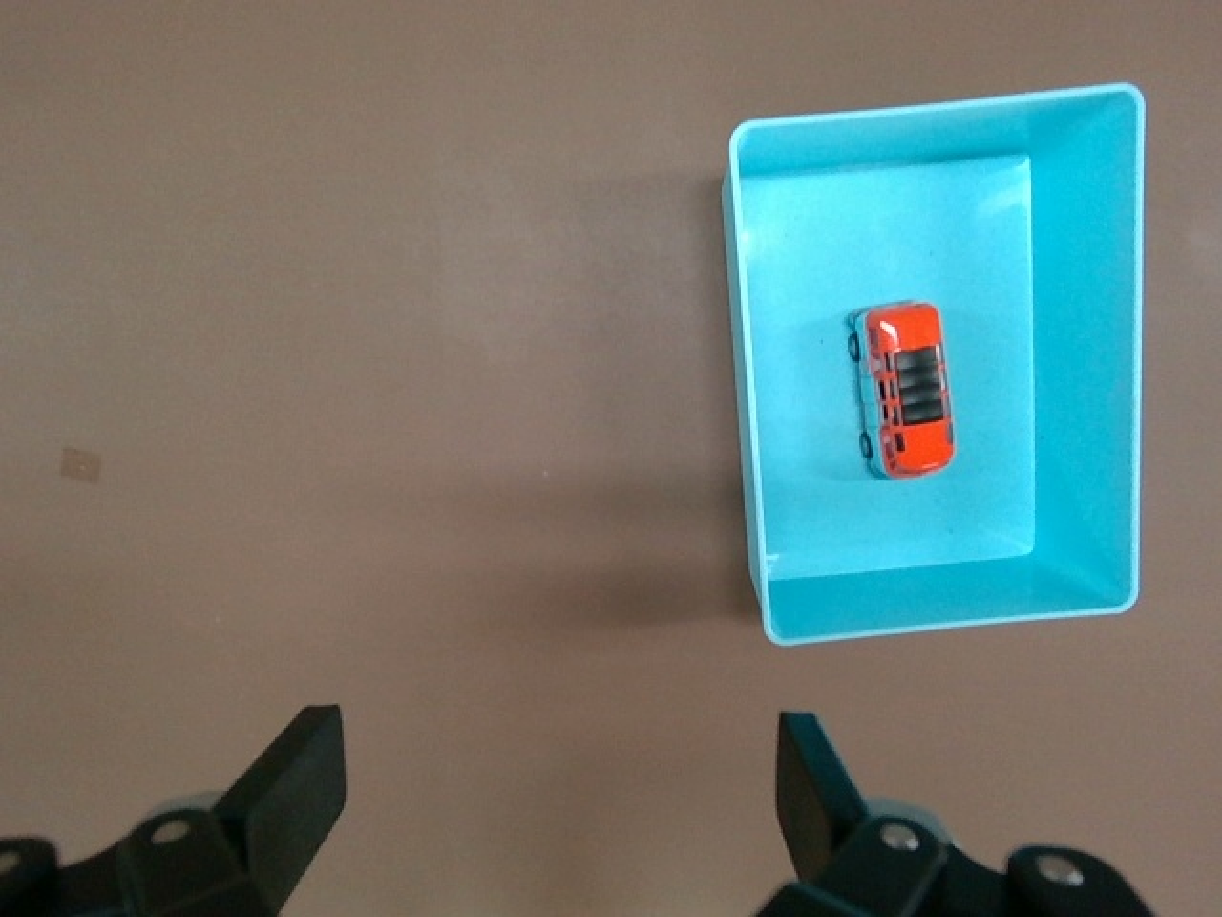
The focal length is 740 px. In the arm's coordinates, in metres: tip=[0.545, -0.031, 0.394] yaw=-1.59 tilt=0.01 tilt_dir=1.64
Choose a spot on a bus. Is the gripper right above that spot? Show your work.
Bus: at (905, 392)
Where the gripper would land: (601, 481)
Offset right in the image ≈ 0.204 m
Offset up in the image ≈ 0.064 m
Image right, in the arm's axes = (cos(yaw), sin(yaw)) = (cos(-1.59), sin(-1.59)) = (-0.019, -1.000)
Image up, in the arm's axes = (-sin(yaw), cos(yaw)) = (1.000, -0.019)
Move = offset right · image right + offset up · image up = 0.204 · (-0.019, -1.000) + 0.064 · (1.000, -0.019) = (0.060, -0.205) m
Goal = tip + move = (0.545, -0.031) + (0.060, -0.205) = (0.605, -0.236) m
Length of the move = √(0.060² + (-0.205)²) = 0.214 m
Lined up (within 0.02 m)? 0.214 ≥ 0.02, so no
